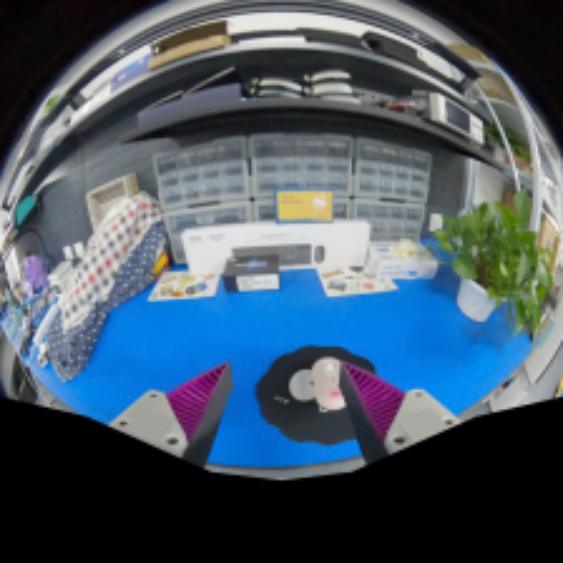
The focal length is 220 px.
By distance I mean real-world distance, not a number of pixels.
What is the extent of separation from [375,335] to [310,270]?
291mm

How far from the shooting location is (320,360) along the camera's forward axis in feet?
1.16

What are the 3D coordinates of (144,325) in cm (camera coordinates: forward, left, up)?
(46.7, 34.6, -11.2)

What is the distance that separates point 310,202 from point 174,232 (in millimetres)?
431

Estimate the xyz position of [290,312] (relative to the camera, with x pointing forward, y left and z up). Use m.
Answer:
(0.498, -0.019, -0.073)

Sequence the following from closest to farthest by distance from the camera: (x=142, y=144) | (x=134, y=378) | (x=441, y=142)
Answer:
(x=134, y=378) → (x=441, y=142) → (x=142, y=144)

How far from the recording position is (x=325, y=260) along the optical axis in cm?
63.3

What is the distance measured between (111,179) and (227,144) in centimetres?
61.0

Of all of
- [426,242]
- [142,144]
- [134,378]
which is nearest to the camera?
[134,378]

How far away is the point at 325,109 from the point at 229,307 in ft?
1.71

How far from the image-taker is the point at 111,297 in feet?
1.66

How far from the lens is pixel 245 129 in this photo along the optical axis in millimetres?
607

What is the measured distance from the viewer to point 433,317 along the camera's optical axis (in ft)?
1.46

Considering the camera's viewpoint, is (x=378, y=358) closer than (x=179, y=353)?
Yes

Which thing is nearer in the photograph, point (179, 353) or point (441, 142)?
point (179, 353)

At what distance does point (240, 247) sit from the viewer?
60.5 centimetres

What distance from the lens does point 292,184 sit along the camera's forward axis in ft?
1.90

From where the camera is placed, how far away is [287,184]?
579 millimetres

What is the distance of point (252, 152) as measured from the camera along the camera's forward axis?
51.5 cm

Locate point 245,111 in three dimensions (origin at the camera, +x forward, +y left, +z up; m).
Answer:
(0.393, 0.086, 0.394)

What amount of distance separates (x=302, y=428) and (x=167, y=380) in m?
0.26

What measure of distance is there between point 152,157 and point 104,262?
1.461 ft
